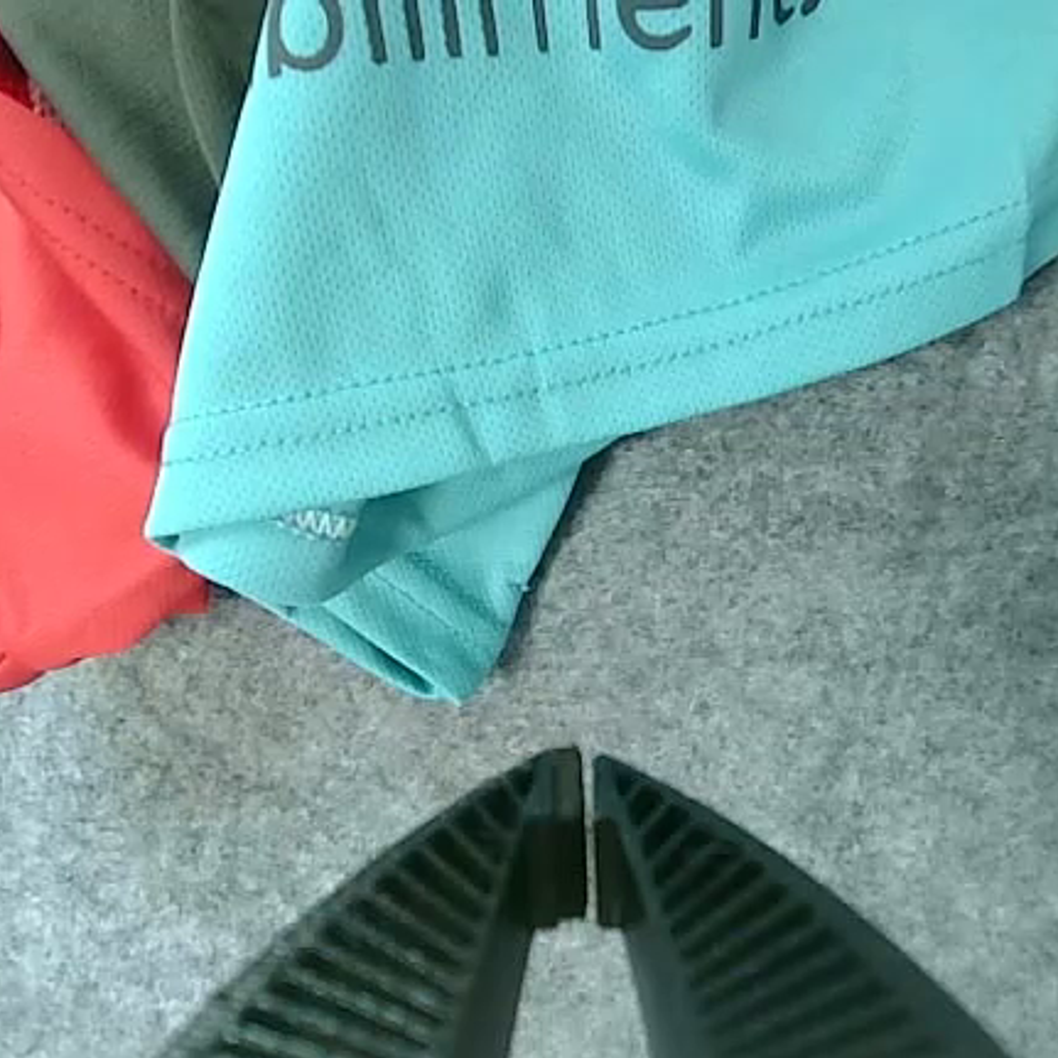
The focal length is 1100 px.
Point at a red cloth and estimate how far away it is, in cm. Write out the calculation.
Pixel: (47, 305)
Edge pixels: (28, 83), (61, 664)
Apparent size = sqrt((61 - 28)**2 + (664 - 83)**2) = 582 px
Real size ~ 10.0 cm
Depth = focal length * real size / apparent size = 1100 * 10.0 / 582 = 18.9 cm
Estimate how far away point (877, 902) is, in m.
0.21
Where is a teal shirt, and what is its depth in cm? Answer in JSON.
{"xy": [521, 234], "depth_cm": 16.7}
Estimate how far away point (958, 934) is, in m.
0.21
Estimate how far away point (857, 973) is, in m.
0.09
